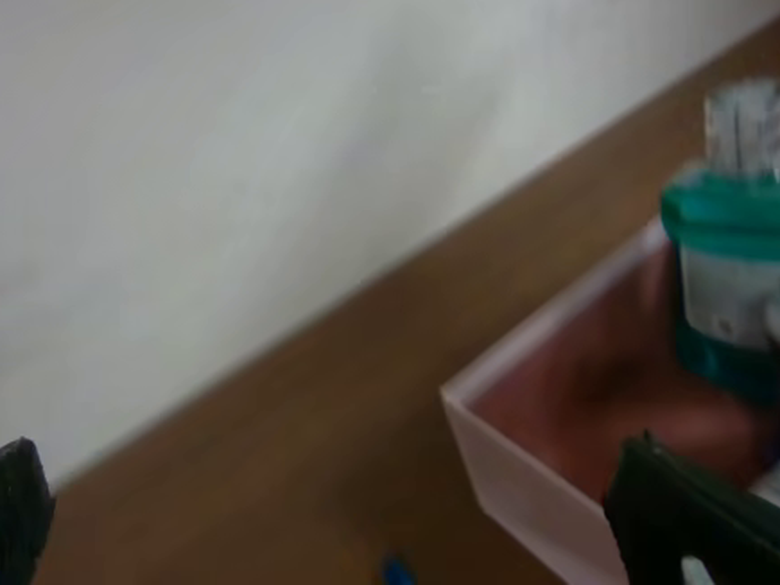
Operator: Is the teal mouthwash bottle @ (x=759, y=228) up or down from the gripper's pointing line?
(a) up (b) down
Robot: (b)
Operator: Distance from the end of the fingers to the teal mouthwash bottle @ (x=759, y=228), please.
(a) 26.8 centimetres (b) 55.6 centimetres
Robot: (a)
